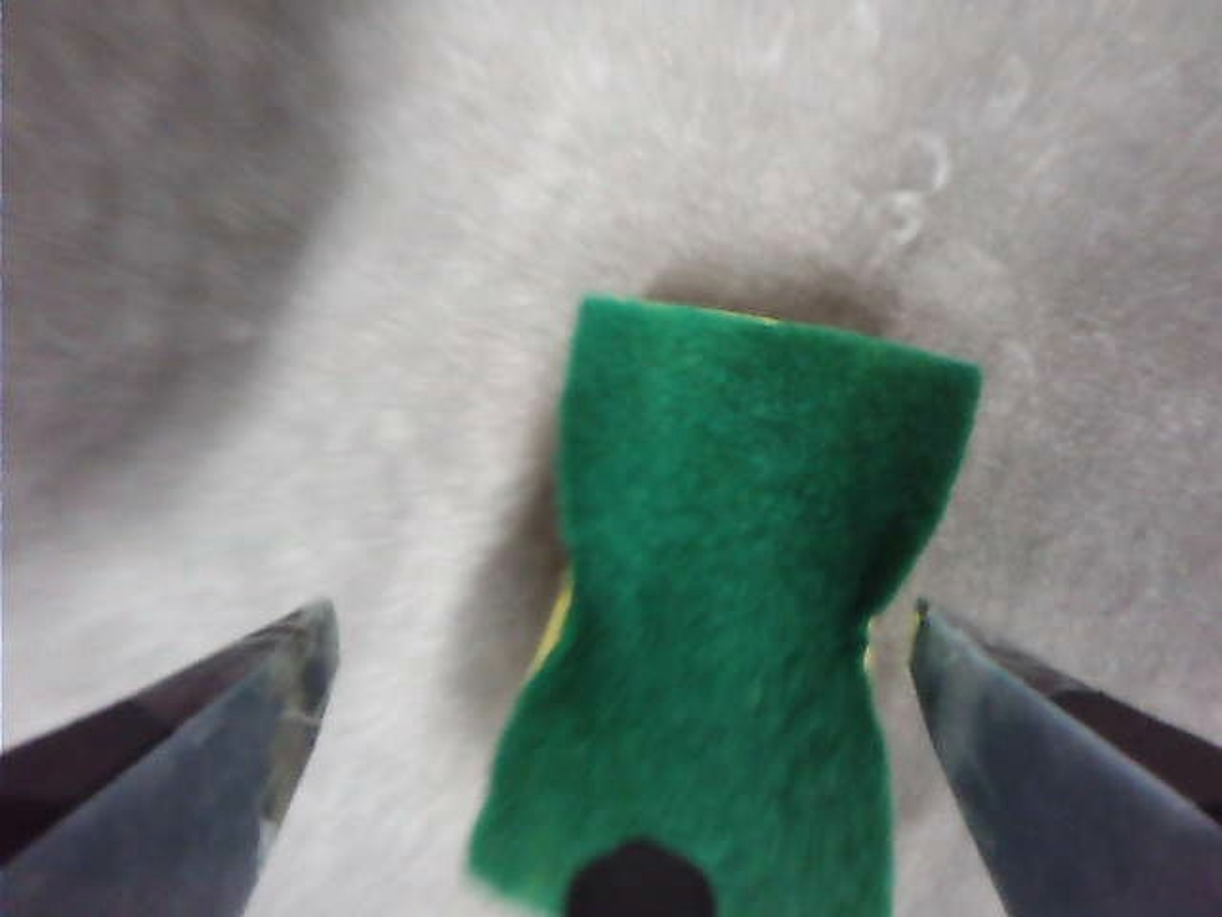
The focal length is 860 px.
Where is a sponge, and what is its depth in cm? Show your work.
Pixel: (757, 467)
Endpoints: (683, 859), (775, 323)
Size in pixels = √((775 - 683)² + (859 - 323)²) = 544 px
Actual size ≈ 8.6 cm
Depth = focal length · actual size / size in pixels = 860 · 8.6 / 544 = 13.6 cm
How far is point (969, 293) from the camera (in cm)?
17.0
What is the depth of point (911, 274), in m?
0.17
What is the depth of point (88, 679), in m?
0.17
